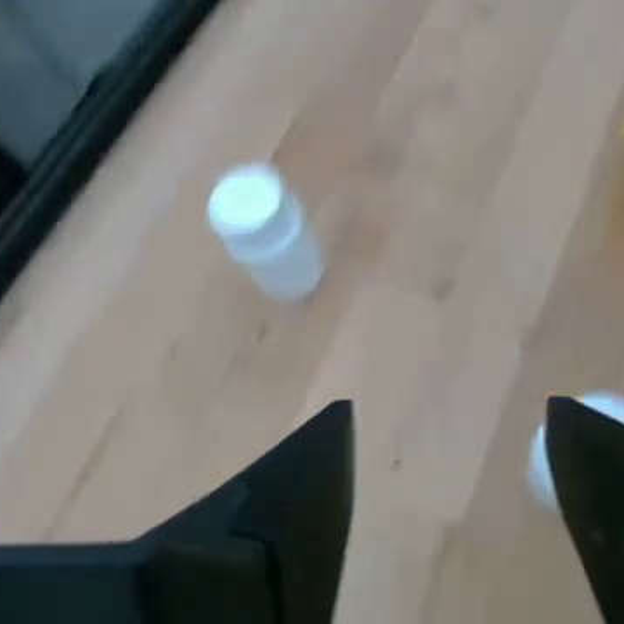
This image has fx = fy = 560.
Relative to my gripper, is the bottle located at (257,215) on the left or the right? left
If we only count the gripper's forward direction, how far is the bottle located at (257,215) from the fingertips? 15.4 cm
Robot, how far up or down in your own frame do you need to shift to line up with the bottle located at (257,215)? 1.3 cm up
